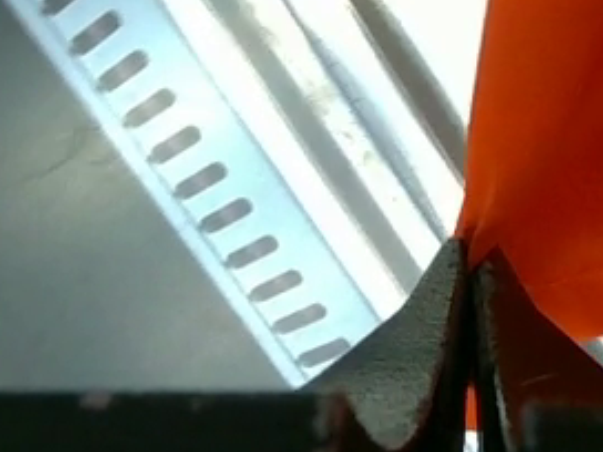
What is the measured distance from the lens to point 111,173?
25.8 cm

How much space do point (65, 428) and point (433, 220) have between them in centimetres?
18.4

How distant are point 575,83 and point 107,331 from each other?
0.577 ft

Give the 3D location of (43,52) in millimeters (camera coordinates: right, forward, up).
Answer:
(-68, 249, 47)

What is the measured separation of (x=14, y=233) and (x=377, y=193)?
123 millimetres

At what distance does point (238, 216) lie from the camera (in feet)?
0.80

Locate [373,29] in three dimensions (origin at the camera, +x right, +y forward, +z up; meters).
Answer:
(0.016, 0.206, 0.046)

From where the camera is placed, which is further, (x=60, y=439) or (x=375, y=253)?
(x=375, y=253)

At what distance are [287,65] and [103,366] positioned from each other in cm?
12.7

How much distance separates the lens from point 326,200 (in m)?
0.23

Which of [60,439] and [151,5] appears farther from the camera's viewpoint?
[151,5]

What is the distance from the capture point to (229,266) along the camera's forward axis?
254 mm

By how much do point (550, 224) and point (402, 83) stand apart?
0.05 m

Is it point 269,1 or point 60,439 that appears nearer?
point 60,439

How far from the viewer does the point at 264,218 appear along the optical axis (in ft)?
0.79

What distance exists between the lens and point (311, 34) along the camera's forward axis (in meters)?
0.21

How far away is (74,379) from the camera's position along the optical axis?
305 millimetres

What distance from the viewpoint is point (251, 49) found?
8.71 inches

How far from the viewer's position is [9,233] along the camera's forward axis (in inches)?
11.32

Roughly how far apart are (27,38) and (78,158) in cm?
3.5

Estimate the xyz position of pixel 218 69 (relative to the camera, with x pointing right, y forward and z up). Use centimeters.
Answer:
(-2.1, 22.7, 3.9)
